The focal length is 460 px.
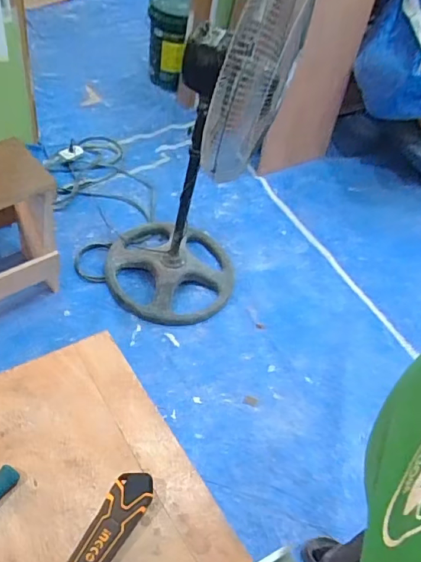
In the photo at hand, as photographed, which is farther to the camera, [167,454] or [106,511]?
[167,454]

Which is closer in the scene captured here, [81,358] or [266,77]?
[81,358]

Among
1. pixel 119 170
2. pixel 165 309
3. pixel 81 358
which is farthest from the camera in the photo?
pixel 119 170

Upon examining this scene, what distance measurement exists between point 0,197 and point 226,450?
3.251 ft

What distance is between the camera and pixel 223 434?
1.388 meters

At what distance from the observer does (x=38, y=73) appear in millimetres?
2533

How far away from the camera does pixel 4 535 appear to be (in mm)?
426

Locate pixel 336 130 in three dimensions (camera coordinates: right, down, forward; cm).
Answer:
(52.0, -61.8, 248.1)

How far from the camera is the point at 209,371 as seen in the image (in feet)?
5.088

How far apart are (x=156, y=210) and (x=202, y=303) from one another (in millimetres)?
584

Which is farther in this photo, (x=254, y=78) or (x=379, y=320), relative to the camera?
(x=379, y=320)

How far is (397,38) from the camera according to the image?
207.0 cm

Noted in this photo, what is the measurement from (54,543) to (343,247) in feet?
6.005

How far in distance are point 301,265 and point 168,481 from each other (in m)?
1.523

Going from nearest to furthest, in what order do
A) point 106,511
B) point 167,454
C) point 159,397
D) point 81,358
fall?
point 106,511
point 167,454
point 81,358
point 159,397

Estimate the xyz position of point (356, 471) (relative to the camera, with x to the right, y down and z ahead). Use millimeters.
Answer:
(427, 574, 1369)

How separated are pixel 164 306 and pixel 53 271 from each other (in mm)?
410

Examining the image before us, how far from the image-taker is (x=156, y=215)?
2.133 metres

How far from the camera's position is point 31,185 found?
4.394 feet

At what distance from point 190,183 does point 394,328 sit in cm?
90.2

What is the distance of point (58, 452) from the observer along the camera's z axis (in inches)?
20.19

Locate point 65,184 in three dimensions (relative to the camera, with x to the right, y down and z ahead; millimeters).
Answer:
(-625, -383, 2007)

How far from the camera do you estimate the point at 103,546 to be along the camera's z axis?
42.5cm
